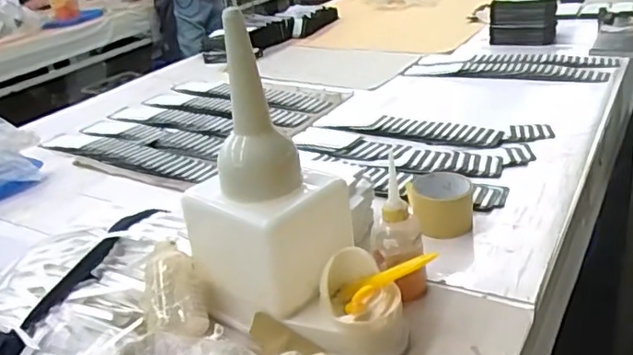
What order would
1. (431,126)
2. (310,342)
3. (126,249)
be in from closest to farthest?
(310,342) → (126,249) → (431,126)

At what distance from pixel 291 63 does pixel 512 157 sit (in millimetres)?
902

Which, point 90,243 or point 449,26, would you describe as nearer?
point 90,243

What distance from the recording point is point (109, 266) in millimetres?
721

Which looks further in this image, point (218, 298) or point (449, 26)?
point (449, 26)

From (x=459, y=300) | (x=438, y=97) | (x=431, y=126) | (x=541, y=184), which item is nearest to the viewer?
(x=459, y=300)

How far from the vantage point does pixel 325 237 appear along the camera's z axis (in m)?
0.626

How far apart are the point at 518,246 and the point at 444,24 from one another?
1.509 metres

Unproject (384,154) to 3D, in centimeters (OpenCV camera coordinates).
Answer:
(12.6, -4.2, 105.7)

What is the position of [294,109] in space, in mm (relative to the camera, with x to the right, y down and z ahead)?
(-51, -161, 1356)

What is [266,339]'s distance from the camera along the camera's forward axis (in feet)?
2.025

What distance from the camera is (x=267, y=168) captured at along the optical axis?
2.024 ft

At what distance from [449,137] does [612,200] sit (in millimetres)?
559

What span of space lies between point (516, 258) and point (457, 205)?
0.398 ft

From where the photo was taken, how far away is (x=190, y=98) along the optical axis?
1.511 m

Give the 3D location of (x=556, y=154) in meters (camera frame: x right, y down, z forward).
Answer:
(0.423, -0.040, 0.989)

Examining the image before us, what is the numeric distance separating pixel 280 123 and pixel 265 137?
0.673 meters

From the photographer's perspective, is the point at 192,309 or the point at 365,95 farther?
the point at 365,95

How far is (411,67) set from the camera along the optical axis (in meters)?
1.608

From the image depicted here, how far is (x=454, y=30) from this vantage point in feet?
6.553

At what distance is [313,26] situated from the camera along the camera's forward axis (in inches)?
86.74

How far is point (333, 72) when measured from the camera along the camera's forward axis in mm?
1626

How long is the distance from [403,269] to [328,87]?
0.964 m
